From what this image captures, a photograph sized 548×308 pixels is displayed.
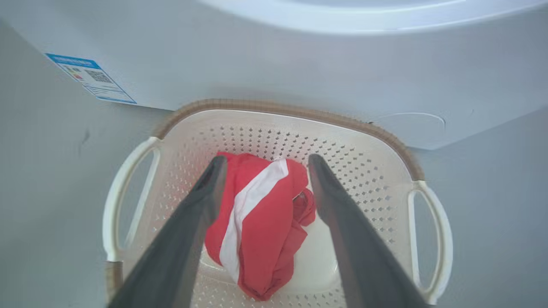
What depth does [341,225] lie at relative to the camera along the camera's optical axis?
0.068m

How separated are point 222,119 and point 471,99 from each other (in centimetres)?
28.5

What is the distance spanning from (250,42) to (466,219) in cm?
47.3

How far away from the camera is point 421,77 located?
0.203 m

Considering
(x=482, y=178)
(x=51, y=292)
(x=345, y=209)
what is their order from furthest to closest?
(x=482, y=178)
(x=51, y=292)
(x=345, y=209)

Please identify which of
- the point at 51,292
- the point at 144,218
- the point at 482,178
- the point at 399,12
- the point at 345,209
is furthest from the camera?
the point at 482,178

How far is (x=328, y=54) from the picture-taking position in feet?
0.633

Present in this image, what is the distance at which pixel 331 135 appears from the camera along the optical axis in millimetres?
262

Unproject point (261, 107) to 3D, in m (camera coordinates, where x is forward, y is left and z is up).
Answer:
(0.238, 0.013, 0.046)

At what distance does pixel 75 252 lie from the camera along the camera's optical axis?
306 millimetres

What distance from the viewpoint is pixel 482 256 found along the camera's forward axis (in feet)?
1.136

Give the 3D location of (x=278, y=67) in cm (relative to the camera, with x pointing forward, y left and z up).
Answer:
(21.9, -0.7, 8.4)

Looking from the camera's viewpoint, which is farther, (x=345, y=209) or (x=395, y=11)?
(x=395, y=11)

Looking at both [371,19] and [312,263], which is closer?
[371,19]

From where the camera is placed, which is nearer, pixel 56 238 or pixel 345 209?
pixel 345 209

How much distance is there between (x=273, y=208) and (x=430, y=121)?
24.2 cm

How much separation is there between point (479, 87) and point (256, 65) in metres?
0.231

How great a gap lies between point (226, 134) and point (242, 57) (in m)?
0.112

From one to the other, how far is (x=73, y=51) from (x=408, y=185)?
1.381 ft

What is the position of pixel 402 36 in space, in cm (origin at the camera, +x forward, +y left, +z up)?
(16.2, -10.4, 8.9)

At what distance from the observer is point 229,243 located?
274 mm

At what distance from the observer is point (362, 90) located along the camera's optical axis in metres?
0.235

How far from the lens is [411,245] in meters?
0.220
